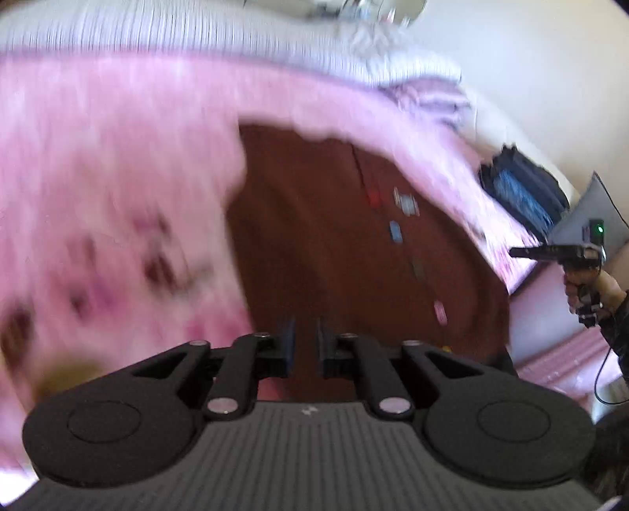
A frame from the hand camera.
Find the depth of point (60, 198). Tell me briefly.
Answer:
22.5 cm.
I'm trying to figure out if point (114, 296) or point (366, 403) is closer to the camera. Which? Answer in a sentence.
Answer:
Point (366, 403) is nearer.
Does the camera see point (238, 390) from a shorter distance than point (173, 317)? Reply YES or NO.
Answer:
YES
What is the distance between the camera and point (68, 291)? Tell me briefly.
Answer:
Estimated at 18.0 cm.
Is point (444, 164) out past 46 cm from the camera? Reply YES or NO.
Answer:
YES
